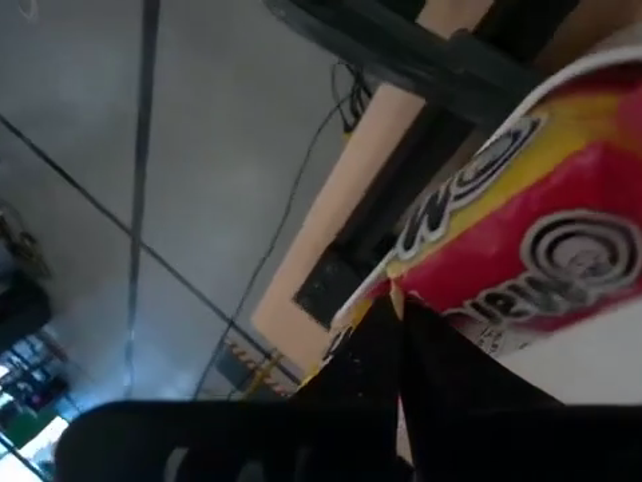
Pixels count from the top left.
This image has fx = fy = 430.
Which has the larger depth value, the spot at column 207, row 98 or the spot at column 610, row 229?
Options: the spot at column 610, row 229 | the spot at column 207, row 98

the spot at column 207, row 98

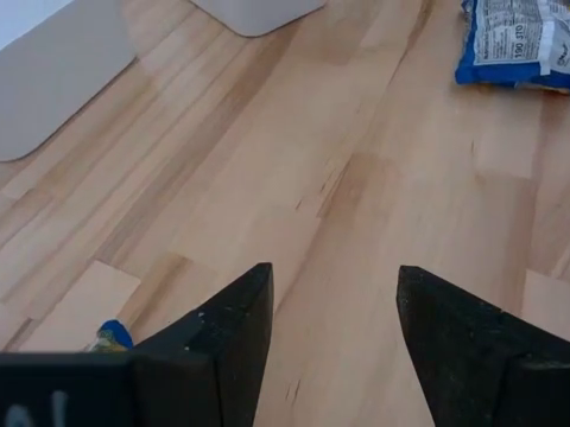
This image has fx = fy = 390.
Which has the larger depth value, the spot at column 346, row 154 or the spot at column 443, row 382?
Options: the spot at column 346, row 154 | the spot at column 443, row 382

the spot at column 346, row 154

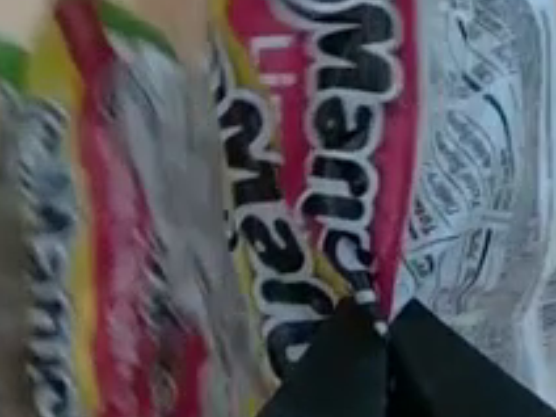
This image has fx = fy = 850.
Which has the larger depth value, the spot at column 279, row 161 or the spot at column 496, row 305?
Options: the spot at column 496, row 305 | the spot at column 279, row 161

the spot at column 496, row 305

